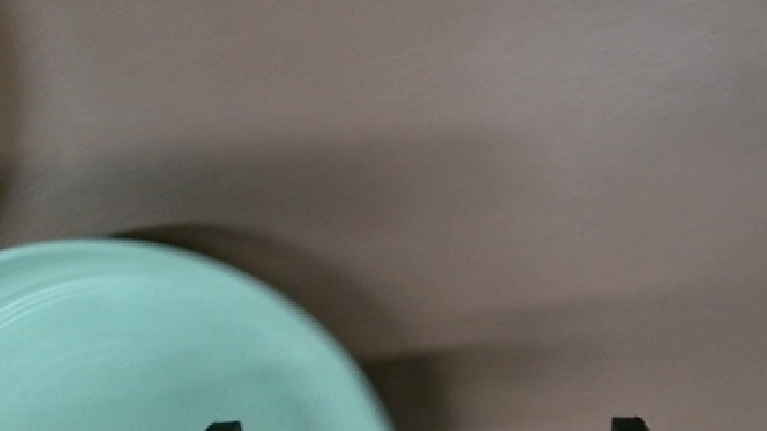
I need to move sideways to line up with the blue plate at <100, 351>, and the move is 117 mm to the left.
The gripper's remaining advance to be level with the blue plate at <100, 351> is 52 mm.
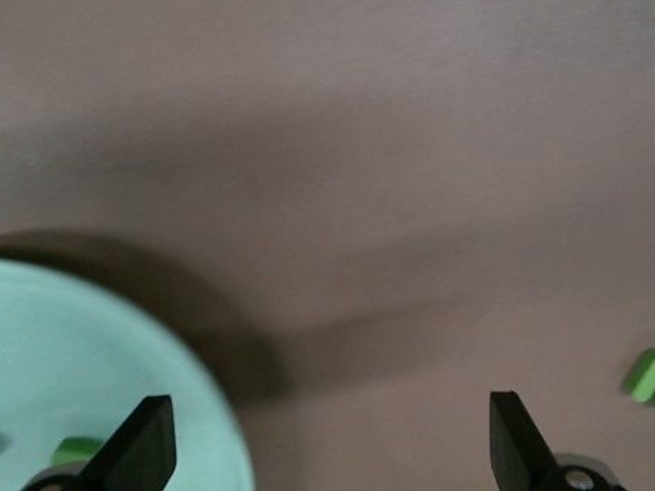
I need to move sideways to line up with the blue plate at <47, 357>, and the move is 118 mm to the left.
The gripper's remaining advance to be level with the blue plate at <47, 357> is 50 mm.
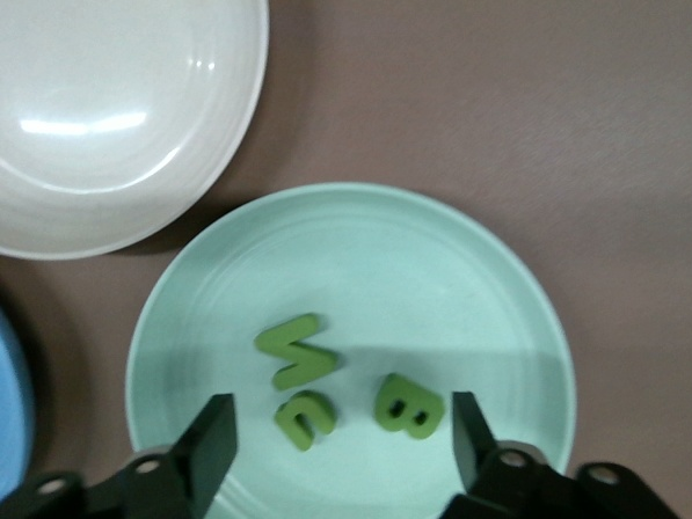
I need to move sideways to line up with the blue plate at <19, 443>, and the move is 156 mm to the left.
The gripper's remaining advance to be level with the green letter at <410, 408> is 39 mm.
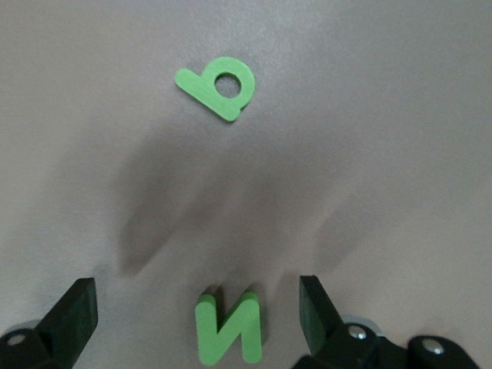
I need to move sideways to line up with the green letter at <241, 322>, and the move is 21 mm to the right.
